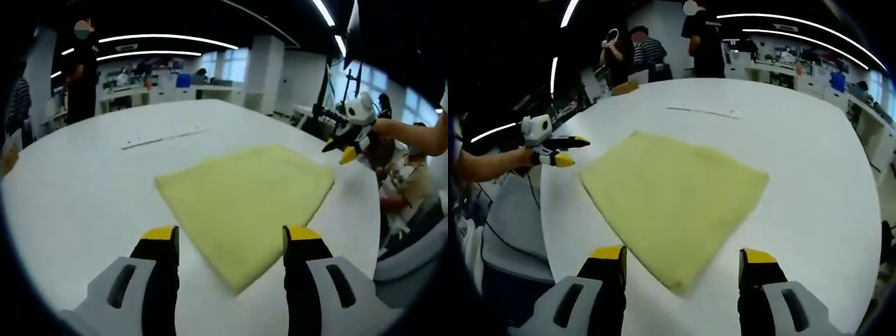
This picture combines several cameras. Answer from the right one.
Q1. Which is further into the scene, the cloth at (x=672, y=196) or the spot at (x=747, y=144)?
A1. the spot at (x=747, y=144)

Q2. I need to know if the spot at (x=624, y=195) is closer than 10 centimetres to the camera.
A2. no

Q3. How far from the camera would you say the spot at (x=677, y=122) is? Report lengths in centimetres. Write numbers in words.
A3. forty centimetres

